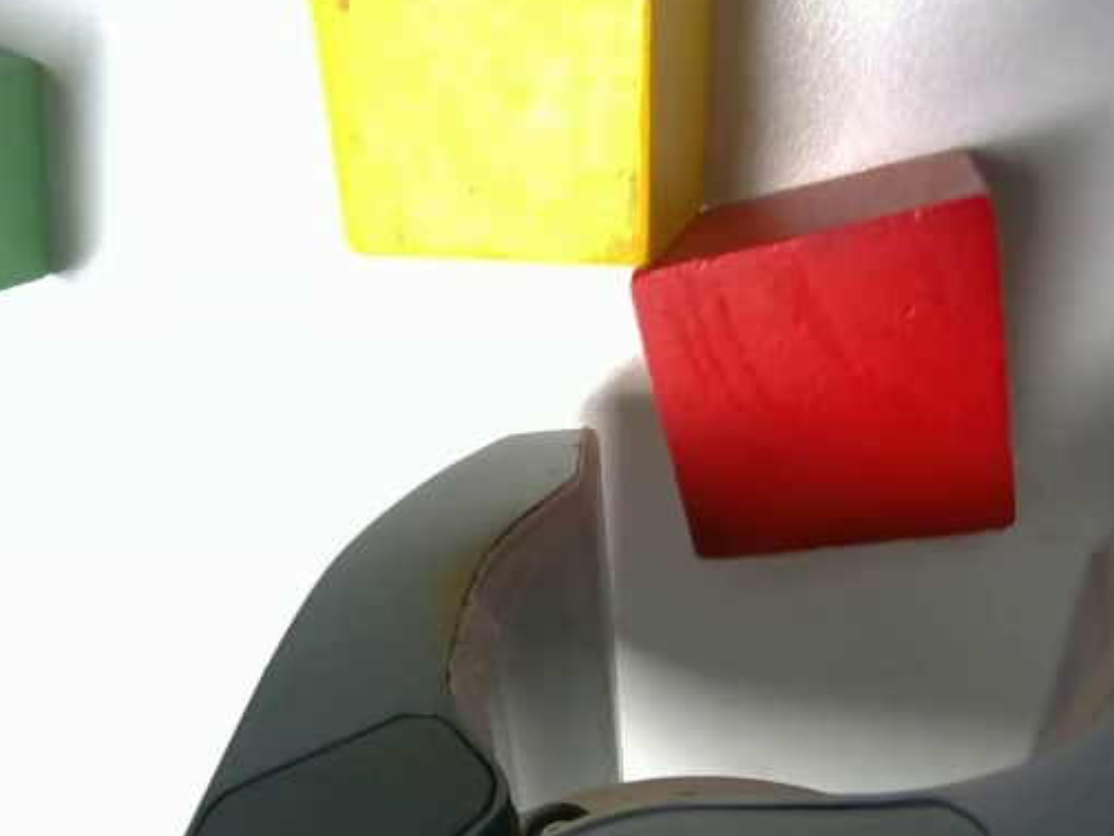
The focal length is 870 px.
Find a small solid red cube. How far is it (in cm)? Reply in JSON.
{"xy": [829, 368], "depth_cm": 10.3}
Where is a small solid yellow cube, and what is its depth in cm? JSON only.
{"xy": [496, 118], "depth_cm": 10.0}
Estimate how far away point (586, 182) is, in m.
0.101
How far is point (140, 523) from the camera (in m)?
0.202
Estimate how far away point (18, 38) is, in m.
0.152
